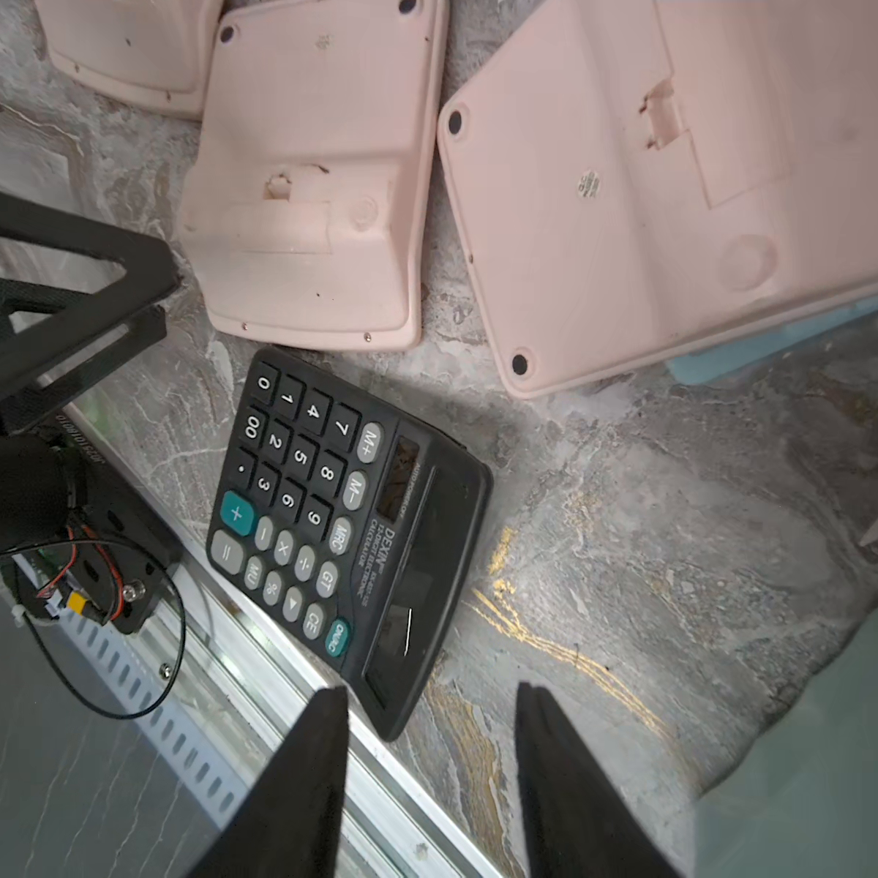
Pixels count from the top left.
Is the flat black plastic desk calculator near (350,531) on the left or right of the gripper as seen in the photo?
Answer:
left
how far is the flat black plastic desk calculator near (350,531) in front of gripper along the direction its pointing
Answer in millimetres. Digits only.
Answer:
116
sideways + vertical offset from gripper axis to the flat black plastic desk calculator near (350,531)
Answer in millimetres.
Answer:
left by 40, then down by 48
